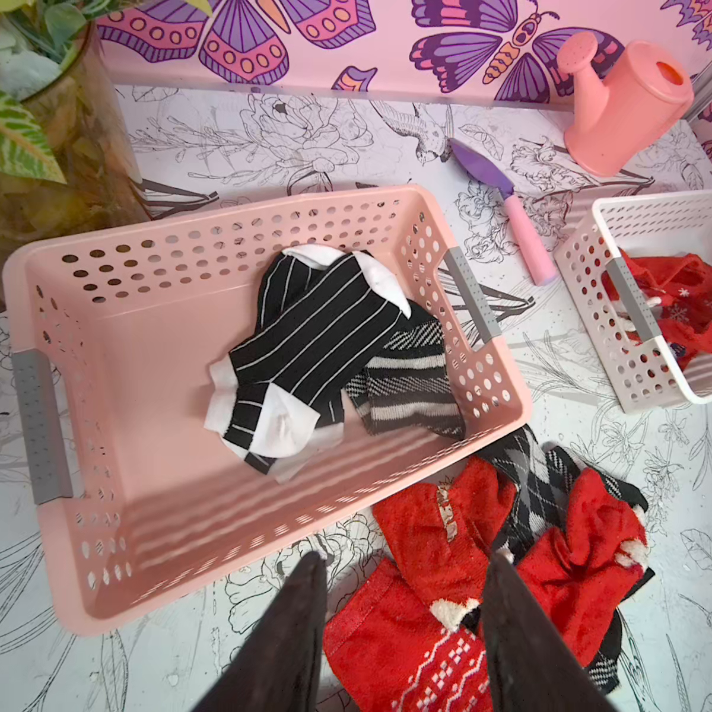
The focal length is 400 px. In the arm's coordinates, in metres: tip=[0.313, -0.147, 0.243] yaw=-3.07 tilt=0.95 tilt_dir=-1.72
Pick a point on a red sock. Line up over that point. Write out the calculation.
Red sock: pixel (440, 525)
Spot straight below the gripper: (316, 559)
Error right in the image ≈ 0.078 m
Error up in the image ≈ 0.019 m
Image right, in the arm's axes = (cos(yaw), sin(yaw)) = (cos(-3.07), sin(-3.07)) = (-0.997, -0.072)
Image up, in the arm's axes = (-sin(yaw), cos(yaw)) = (0.072, -0.997)
Move = error right × image right + error up × image up = 0.078 × (-0.997, -0.072) + 0.019 × (0.072, -0.997) = (-0.076, -0.025) m
New position = tip + move = (0.313, -0.147) + (-0.076, -0.025) = (0.237, -0.172) m
Length of the move = √((-0.076)² + (-0.025)²) = 0.080 m
Lined up to begin with (within 0.02 m)? 0.080 ≥ 0.02, so no
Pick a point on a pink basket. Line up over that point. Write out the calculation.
Pink basket: pixel (132, 305)
Spot straight below the gripper: (316, 559)
Error right in the image ≈ -0.160 m
Error up in the image ≈ 0.169 m
Image right, in the arm's axes = (cos(yaw), sin(yaw)) = (cos(-3.07), sin(-3.07)) = (-0.997, -0.072)
Image up, in the arm's axes = (-sin(yaw), cos(yaw)) = (0.072, -0.997)
Move = error right × image right + error up × image up = -0.160 × (-0.997, -0.072) + 0.169 × (0.072, -0.997) = (0.172, -0.157) m
New position = tip + move = (0.313, -0.147) + (0.172, -0.157) = (0.485, -0.304) m
Length of the move = √(0.172² + (-0.157)²) = 0.233 m
Lined up to begin with (within 0.02 m)? 0.233 ≥ 0.02, so no
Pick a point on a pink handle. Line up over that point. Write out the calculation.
Pink handle: pixel (535, 256)
Spot straight below the gripper: (316, 559)
Error right in the image ≈ 0.209 m
Error up in the image ≈ 0.283 m
Image right, in the arm's axes = (cos(yaw), sin(yaw)) = (cos(-3.07), sin(-3.07)) = (-0.997, -0.072)
Image up, in the arm's axes = (-sin(yaw), cos(yaw)) = (0.072, -0.997)
Move = error right × image right + error up × image up = 0.209 × (-0.997, -0.072) + 0.283 × (0.072, -0.997) = (-0.188, -0.297) m
New position = tip + move = (0.313, -0.147) + (-0.188, -0.297) = (0.125, -0.444) m
Length of the move = √((-0.188)² + (-0.297)²) = 0.352 m
Lined up to begin with (within 0.02 m)? 0.352 ≥ 0.02, so no
